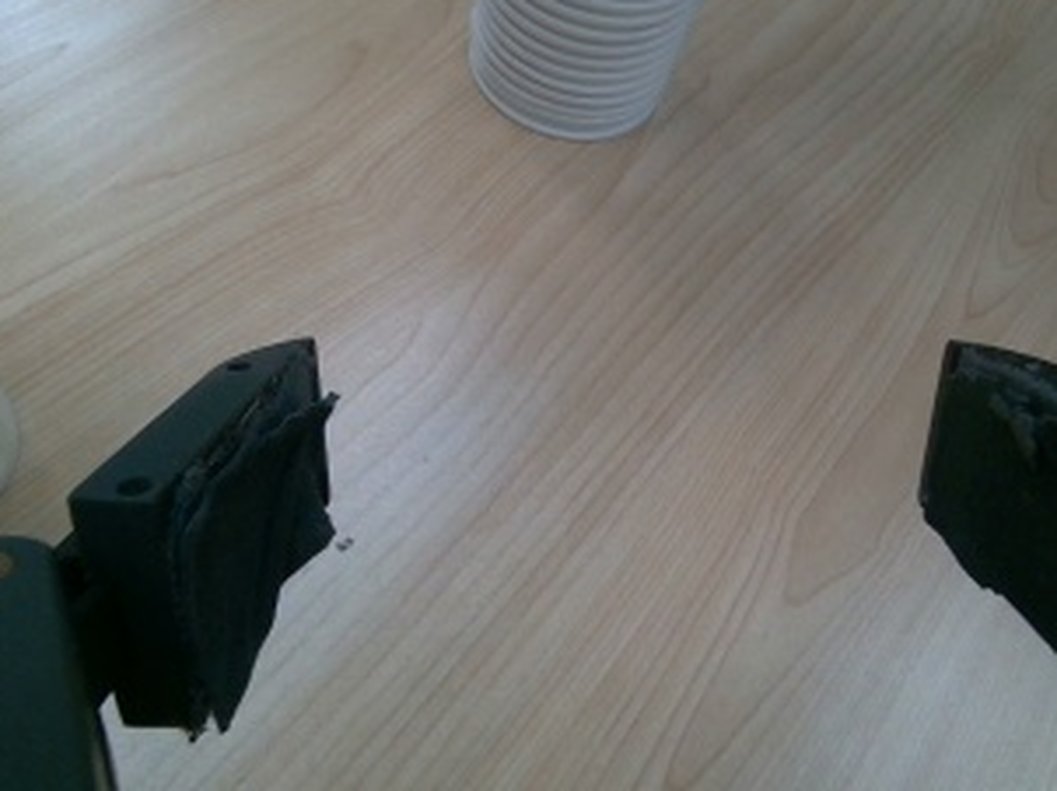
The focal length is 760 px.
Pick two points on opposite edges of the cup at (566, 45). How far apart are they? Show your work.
Physical size ≈ 7.2 cm
Edge pixels: (470, 45), (684, 45)
Apparent size = 684 - 470 = 214 px
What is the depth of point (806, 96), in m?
0.30
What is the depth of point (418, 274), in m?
0.23
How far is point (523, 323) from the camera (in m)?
0.23
